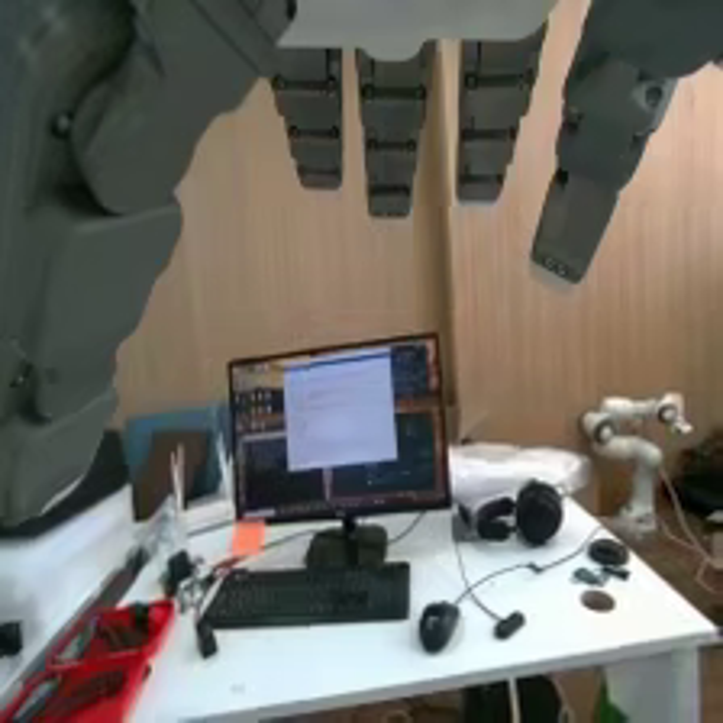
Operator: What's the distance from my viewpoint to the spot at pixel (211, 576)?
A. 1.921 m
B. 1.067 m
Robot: B. 1.067 m
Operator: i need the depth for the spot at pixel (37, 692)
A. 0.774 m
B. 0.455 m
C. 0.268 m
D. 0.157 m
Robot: A. 0.774 m
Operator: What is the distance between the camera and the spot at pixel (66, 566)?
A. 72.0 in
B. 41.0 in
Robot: B. 41.0 in
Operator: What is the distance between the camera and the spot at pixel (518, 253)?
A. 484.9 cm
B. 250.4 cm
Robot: B. 250.4 cm
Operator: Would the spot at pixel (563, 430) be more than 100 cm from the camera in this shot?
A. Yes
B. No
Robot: A. Yes
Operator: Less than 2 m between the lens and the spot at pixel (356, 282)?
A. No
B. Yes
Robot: A. No
